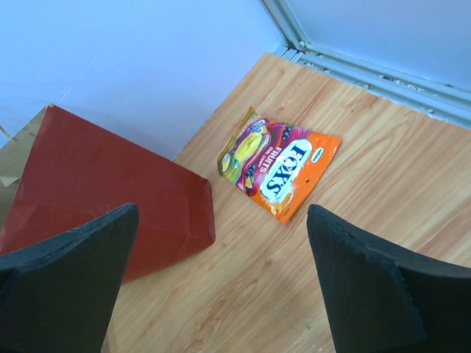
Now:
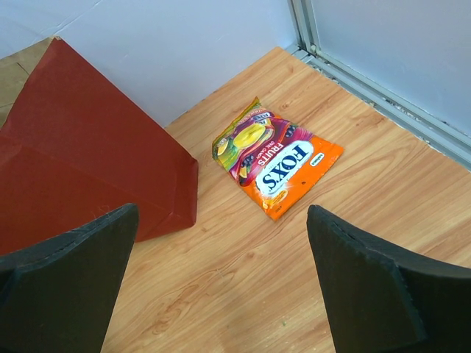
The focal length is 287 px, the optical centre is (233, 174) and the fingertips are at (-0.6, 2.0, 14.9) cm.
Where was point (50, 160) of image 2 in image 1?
[63, 211]
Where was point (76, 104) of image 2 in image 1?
[78, 157]
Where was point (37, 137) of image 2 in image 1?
[48, 194]
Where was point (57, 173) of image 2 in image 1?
[71, 221]
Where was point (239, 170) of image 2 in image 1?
[244, 181]
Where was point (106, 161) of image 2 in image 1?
[114, 200]
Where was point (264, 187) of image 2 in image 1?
[270, 194]
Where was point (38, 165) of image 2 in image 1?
[53, 217]
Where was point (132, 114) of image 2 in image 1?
[133, 152]
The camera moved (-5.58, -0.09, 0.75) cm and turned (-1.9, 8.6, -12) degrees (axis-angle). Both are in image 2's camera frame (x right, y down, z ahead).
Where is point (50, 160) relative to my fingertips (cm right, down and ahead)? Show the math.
In image 1: (63, 211)
Lens distortion: small
Corrected for the turn = (63, 211) rotated by (1.9, -8.6, 12) degrees = (-4, 160)
Shift in x = -4 - 50 = -54 px
Pixels from centre = -4 - 233 = -237 px
Depth = (focal length · move right - pixels from centre · move ahead) / shift = (287 · (-5.58) - (-237) · 0.75) / (-54) = (-1601.46 - (-177.75)) / (-54) = -1423.71 / (-54) = 26.4 cm
Right of the camera = (x - centre x) · depth / focal length = (50 - 233) · 26.4 / 287 = -16.8 cm
Down from the camera = (y - centre y) · depth / focal length = (160 - 174) · 26.4 / 287 = -1.3 cm
Offset = (right, down, depth) - fingertips = (-16.8, -1.3, 26.4) - (-0.6, 2.0, 14.9) = (-16.2, -3.3, 11.5) cm
Between the fingers? no
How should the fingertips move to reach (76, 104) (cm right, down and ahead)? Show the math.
In image 1: (78, 157)
Lens distortion: small
Corrected for the turn = (78, 157) rotated by (1.9, -8.6, 12) degrees = (25, 105)
Shift in x = 25 - 76 = -51 px
Pixels from centre = 25 - 233 = -208 px
Depth = (focal length · move right - pixels from centre · move ahead) / shift = (287 · (-5.58) - (-208) · 0.75) / (-51) = (-1601.46 - (-156)) / (-51) = -1445.46 / (-51) = 28.3 cm
Right of the camera = (x - centre x) · depth / focal length = (76 - 233) · 28.3 / 287 = -15.5 cm
Down from the camera = (y - centre y) · depth / focal length = (104 - 174) · 28.3 / 287 = -6.9 cm
Offset = (right, down, depth) - fingertips = (-15.5, -6.9, 28.3) - (-0.6, 2.0, 14.9) = (-14.9, -8.9, 13.4) cm
Between the fingers? no
